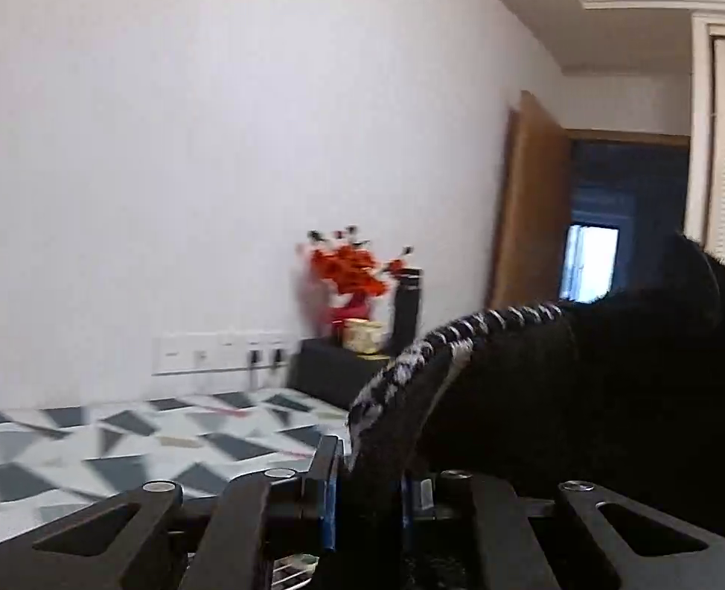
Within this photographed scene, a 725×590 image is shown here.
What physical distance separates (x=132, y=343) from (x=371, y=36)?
49.66 inches

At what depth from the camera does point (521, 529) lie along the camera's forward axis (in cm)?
7.7

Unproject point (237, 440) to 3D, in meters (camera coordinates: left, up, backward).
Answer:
(0.251, -0.288, -1.062)

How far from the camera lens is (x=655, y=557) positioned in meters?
0.070

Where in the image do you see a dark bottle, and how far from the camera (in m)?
(407, 309), 1.698 m

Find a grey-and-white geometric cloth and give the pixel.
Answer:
(128, 443)

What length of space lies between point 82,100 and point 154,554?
1237 millimetres

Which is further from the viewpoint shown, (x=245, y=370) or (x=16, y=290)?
(x=245, y=370)

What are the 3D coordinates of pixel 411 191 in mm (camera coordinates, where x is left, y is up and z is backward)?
(-181, 380, -2018)

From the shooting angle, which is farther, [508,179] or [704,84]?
[508,179]

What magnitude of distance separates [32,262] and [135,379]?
0.383m

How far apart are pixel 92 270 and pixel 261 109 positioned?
2.086 ft

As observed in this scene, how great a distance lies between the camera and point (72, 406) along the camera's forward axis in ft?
3.673

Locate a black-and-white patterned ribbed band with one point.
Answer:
(411, 376)

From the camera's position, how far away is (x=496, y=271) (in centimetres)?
259.3

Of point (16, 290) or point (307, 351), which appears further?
point (307, 351)

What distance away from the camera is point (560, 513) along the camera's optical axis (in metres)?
0.084

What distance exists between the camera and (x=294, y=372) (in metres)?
1.660

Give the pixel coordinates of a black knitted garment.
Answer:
[627, 391]

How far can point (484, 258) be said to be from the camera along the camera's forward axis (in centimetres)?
250.3

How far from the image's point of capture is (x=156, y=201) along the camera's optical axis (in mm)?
1244
